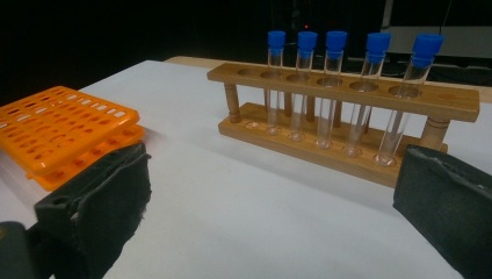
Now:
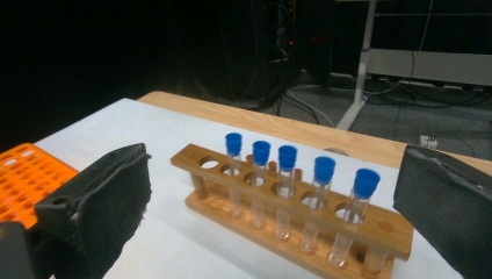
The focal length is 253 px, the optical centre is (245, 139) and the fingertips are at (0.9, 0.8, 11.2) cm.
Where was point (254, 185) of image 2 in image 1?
[298, 81]
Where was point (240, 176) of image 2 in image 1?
[282, 77]
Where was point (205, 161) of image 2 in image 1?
[243, 71]
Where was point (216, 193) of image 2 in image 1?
[250, 118]
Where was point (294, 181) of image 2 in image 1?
[339, 76]
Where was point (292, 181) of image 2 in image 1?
[337, 76]
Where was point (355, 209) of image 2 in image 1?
[410, 90]
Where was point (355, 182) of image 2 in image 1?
[414, 46]
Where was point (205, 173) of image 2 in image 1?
[245, 78]
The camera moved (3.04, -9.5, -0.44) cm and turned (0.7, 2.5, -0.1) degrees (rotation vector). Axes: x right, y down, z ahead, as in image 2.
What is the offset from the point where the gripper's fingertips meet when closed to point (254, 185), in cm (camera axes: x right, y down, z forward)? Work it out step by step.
Same point in image 1: (298, 81)
Lens distortion: small
Without the rotation = (298, 81) rotated by (-0.7, -2.5, 0.1) degrees = (287, 85)
Shift in y = 85 − 185 = -100 px
Pixels from centre = 85 − 139 = -54 px
Depth = (focal length × move down − pixels from centre × move ahead) ÷ shift = (253 × (-9.5) − (-54) × (-0.44)) ÷ (-100) = (-2403.5 − 23.76) ÷ (-100) = -2427.26 ÷ (-100) = 24.3 cm
Right of the camera = (x − centre x) × depth ÷ focal length = (254 − 245) × 24.3 ÷ 253 = 0.9 cm
Down from the camera = (y − centre y) × depth ÷ focal length = (185 − 139) × 24.3 ÷ 253 = 4.4 cm
From the fingertips = (right, down, depth) − fingertips = (0.9, 4.4, 24.3) − (0.9, 0.8, 11.2) = (0.0, 3.6, 13.1) cm
Is that point where the fingertips would close? no
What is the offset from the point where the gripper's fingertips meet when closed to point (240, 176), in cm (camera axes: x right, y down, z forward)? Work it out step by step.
Same point in image 1: (282, 77)
Lens distortion: small
Without the rotation = (282, 77) rotated by (-0.7, -2.5, 0.1) degrees = (271, 81)
Shift in y = 81 − 176 = -95 px
Pixels from centre = 81 − 139 = -58 px
Depth = (focal length × move down − pixels from centre × move ahead) ÷ shift = (253 × (-9.5) − (-58) × (-0.44)) ÷ (-95) = (-2403.5 − 25.52) ÷ (-95) = -2429.02 ÷ (-95) = 25.6 cm
Right of the camera = (x − centre x) × depth ÷ focal length = (240 − 245) × 25.6 ÷ 253 = -0.5 cm
Down from the camera = (y − centre y) × depth ÷ focal length = (176 − 139) × 25.6 ÷ 253 = 3.7 cm
From the fingertips = (right, down, depth) − fingertips = (-0.5, 3.7, 25.6) − (0.9, 0.8, 11.2) = (-1.4, 2.9, 14.4) cm
Is that point where the fingertips would close? no
